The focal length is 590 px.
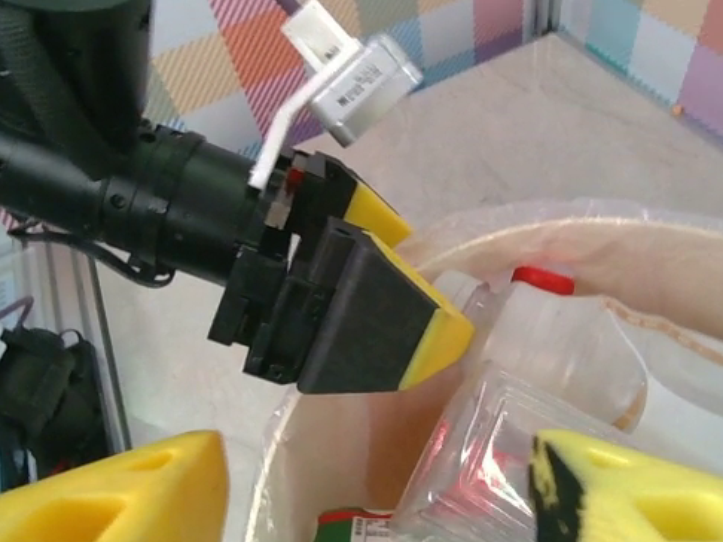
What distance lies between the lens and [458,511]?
0.642 feet

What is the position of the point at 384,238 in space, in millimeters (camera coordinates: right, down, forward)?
(12, -17, 307)

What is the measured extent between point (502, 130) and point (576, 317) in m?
0.553

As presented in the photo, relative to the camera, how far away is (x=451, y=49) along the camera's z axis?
850mm

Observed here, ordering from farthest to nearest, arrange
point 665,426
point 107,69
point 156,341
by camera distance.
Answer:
point 156,341, point 665,426, point 107,69

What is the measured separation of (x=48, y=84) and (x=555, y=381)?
192mm

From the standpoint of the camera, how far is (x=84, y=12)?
0.513 ft

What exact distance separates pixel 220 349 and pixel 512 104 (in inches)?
18.72

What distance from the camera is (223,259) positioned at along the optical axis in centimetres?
23.3

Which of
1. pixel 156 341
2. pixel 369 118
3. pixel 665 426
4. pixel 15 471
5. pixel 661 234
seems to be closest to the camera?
pixel 665 426

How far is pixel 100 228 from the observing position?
0.746 ft

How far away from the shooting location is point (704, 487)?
0.230 feet

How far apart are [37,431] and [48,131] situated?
0.374 m

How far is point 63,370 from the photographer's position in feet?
1.636

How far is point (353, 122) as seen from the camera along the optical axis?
0.225 meters

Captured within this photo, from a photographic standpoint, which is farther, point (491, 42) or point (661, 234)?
point (491, 42)

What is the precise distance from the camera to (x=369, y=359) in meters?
0.210

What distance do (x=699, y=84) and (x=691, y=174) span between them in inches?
4.88

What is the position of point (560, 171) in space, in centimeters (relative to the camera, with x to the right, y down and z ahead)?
(23.2, -11.5, 67.2)

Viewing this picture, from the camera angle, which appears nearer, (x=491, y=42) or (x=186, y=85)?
(x=186, y=85)

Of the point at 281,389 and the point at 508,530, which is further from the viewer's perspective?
the point at 281,389

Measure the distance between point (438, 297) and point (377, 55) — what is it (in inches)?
3.68

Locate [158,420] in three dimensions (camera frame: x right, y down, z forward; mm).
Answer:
(-196, 144, 572)
